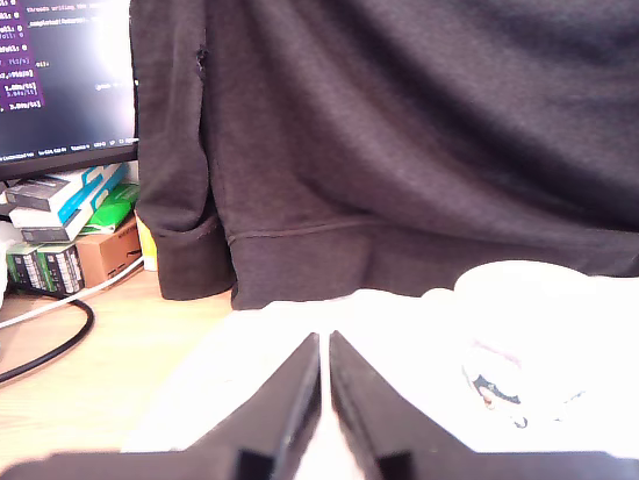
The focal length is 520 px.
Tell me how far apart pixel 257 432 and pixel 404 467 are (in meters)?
0.031

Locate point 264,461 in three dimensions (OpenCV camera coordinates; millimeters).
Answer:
(-7, 29, 71)

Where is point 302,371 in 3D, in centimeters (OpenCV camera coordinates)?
(-0.3, 2.7, 10.8)

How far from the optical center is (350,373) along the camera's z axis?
0.106m

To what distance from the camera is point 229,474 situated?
2.19 inches

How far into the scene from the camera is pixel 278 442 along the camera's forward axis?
82 mm

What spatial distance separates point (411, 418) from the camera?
0.089 m

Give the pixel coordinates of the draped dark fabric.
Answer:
(415, 121)

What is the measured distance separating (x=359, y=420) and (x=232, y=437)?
0.021 metres

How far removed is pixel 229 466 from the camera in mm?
57

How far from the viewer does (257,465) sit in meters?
0.067

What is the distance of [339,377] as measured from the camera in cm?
10.6

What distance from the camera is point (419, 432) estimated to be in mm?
84

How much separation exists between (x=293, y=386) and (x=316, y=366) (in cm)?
1.3

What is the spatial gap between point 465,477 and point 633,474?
0.017 meters
